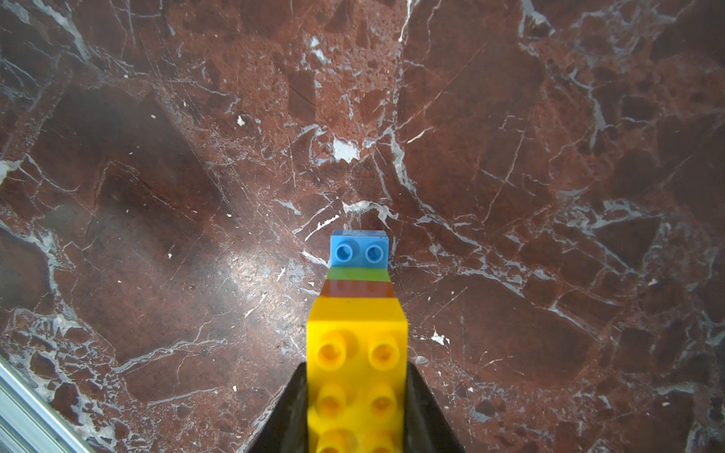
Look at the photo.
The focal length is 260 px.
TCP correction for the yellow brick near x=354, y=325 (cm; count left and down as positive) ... (+0.0, -2.7)
